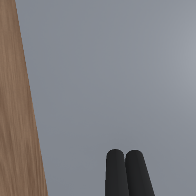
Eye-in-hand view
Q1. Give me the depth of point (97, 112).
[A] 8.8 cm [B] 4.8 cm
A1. A

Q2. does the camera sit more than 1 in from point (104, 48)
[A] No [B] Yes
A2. B

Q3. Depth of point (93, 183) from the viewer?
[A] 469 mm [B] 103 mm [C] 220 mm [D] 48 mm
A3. B

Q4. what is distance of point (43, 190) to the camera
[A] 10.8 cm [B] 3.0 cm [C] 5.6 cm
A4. A

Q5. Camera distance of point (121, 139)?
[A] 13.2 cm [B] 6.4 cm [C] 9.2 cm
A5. C

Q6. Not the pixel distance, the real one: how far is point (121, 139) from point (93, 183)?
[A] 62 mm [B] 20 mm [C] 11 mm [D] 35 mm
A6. D

